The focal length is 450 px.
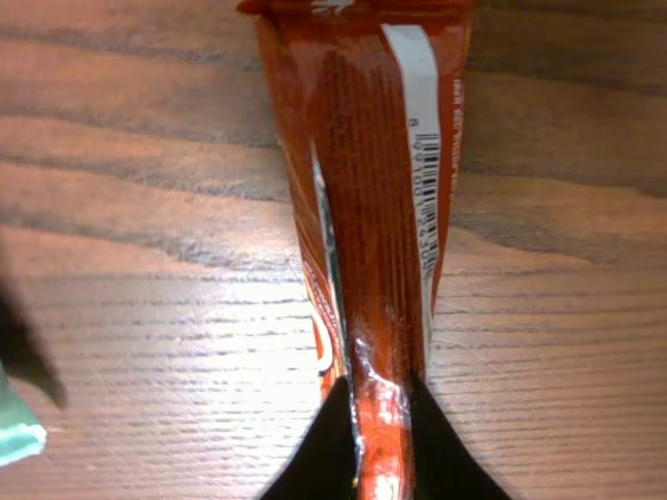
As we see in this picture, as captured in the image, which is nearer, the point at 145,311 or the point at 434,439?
the point at 434,439

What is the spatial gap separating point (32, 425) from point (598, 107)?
17.7cm

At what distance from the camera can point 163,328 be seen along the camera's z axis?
0.14 meters

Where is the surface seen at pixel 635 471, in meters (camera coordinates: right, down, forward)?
(0.105, 0.077, 0.147)

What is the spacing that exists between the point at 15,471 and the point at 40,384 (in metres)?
0.04

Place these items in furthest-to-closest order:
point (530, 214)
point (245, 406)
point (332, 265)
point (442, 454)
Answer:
point (245, 406), point (530, 214), point (332, 265), point (442, 454)

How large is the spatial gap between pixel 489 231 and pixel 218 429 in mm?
104

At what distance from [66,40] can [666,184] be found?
0.16 meters

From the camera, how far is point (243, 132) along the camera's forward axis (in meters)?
0.12

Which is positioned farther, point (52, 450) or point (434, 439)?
point (52, 450)

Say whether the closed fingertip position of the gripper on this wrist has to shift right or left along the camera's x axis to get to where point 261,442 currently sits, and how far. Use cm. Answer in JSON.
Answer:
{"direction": "left", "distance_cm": 3.0}

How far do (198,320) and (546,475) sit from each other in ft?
0.42

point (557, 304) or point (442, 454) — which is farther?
point (557, 304)

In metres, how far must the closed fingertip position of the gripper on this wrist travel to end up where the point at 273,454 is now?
0.07

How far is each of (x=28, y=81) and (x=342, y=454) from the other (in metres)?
0.11

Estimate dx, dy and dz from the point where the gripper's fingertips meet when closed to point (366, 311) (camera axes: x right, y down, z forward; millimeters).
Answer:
(-1, -22, -3)

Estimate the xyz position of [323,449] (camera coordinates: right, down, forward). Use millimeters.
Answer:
(-1, 29, 65)

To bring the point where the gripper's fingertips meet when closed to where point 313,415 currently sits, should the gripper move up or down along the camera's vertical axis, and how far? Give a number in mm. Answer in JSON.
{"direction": "down", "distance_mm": 18}

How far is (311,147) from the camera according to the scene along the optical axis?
9.0 centimetres

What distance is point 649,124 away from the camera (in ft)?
0.36

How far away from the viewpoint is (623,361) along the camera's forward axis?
0.438ft

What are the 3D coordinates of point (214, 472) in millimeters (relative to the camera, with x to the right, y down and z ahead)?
(-39, 74, 152)

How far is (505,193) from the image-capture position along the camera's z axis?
11.8cm

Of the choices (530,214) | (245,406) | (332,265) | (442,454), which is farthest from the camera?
(245,406)

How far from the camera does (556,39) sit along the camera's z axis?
0.344 feet

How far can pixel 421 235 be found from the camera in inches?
3.72

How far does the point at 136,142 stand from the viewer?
117 millimetres
